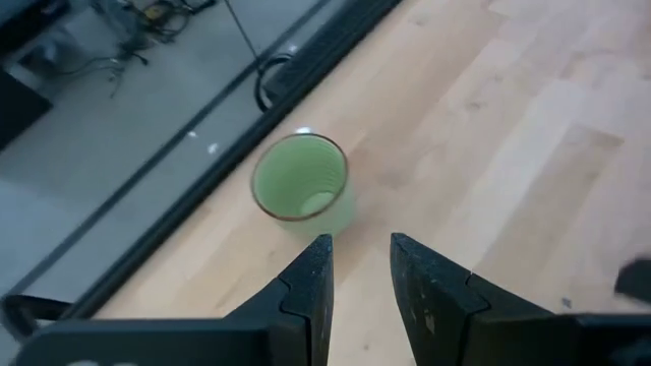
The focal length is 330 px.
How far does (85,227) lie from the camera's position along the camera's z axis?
1605 millimetres

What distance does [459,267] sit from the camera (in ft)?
0.26

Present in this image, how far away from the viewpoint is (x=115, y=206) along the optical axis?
5.322ft

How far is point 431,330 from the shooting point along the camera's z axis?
74mm

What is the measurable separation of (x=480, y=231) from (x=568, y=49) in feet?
0.92

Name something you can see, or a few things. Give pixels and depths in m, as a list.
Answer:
- round green cup (300, 178): 0.339 m

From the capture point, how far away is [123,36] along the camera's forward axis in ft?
7.58

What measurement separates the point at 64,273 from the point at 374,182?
174.5 centimetres

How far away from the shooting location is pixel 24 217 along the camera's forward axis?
1.72 m

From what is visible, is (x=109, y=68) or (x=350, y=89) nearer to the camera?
(x=350, y=89)

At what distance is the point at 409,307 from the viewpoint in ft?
0.29

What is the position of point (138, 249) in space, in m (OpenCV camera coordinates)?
(-0.230, 0.076, 0.396)

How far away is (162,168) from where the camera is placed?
1.67m

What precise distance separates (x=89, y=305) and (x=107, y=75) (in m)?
2.30

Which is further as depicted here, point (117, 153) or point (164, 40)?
point (164, 40)

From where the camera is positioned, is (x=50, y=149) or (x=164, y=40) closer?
(x=50, y=149)

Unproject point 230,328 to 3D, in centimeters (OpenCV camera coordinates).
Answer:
(-1.0, 1.5, 3.5)

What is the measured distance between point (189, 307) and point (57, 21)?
2.59 meters
